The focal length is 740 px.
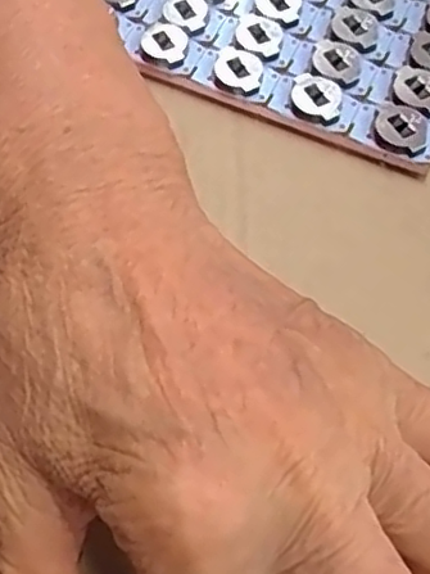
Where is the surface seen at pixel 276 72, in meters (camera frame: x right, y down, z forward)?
(0.022, -0.076, 0.261)

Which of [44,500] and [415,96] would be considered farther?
[415,96]

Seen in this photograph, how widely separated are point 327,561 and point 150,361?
52 millimetres

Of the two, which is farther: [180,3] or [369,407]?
[180,3]

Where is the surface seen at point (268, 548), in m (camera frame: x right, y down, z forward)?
(0.010, 0.050, 0.146)

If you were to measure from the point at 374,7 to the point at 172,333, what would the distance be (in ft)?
0.58

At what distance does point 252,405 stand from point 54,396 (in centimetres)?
4.2

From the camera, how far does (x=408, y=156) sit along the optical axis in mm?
247

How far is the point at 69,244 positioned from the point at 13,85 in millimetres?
47

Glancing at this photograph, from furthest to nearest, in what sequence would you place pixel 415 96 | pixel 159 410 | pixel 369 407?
pixel 415 96, pixel 369 407, pixel 159 410

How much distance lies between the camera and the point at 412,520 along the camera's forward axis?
15.9cm

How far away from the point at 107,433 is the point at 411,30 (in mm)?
196

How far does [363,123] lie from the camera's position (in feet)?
0.83

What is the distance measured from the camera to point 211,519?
138 millimetres

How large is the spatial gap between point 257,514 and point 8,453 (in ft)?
0.19

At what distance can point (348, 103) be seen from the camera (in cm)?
25.6

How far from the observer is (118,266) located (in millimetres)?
164

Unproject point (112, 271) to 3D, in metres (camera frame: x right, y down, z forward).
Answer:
(-0.023, -0.003, 0.164)

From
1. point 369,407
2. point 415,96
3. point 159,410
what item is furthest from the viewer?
point 415,96

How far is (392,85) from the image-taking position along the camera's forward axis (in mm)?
259

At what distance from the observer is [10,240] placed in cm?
17.1

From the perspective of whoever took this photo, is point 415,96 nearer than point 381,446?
No

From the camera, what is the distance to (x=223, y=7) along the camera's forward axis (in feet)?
0.91
